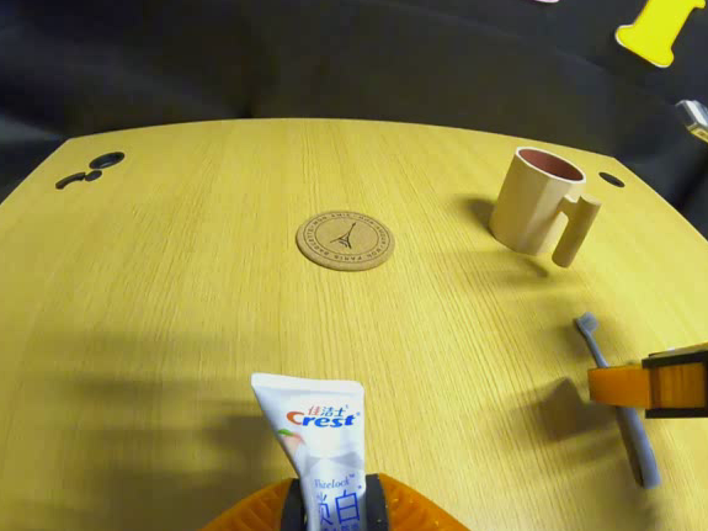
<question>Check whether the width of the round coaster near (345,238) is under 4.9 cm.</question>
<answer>No.</answer>
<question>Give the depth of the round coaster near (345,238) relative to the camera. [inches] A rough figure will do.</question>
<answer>Its depth is about 14 in.</answer>
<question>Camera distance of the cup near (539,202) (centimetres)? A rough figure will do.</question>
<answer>Close to 32 cm.</answer>
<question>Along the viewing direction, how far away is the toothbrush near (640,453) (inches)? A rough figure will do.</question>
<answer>Roughly 9 in.</answer>
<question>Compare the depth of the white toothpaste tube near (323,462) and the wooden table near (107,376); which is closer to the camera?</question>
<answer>Going with the white toothpaste tube.</answer>
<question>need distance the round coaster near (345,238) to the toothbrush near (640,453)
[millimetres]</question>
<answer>roughly 341 mm</answer>
